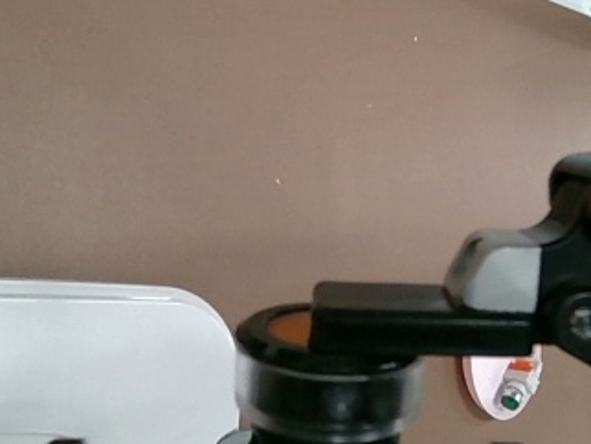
* **pixel column 421, row 290 distance to camera:** 19.3 centimetres
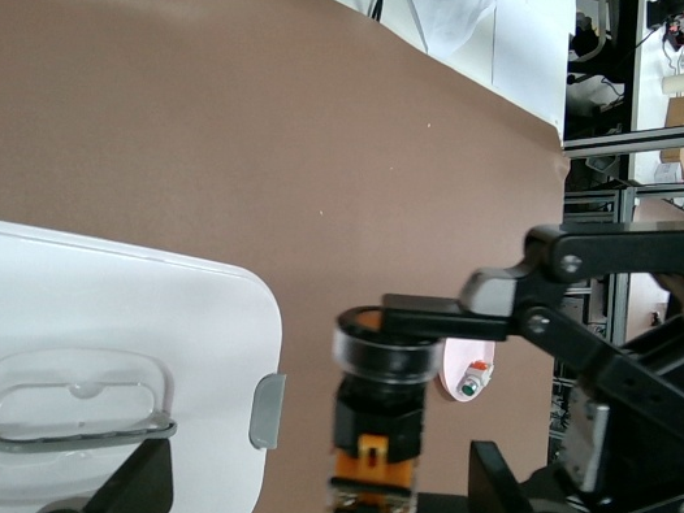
* **pixel column 225, row 269 distance to camera:** 40.3 centimetres
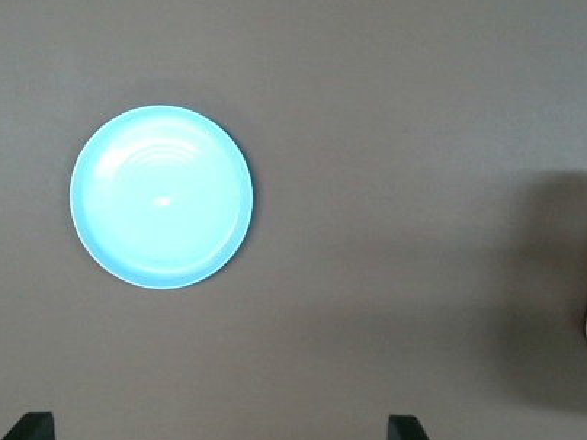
* **pixel column 196, row 160 distance to camera:** 57.4 centimetres
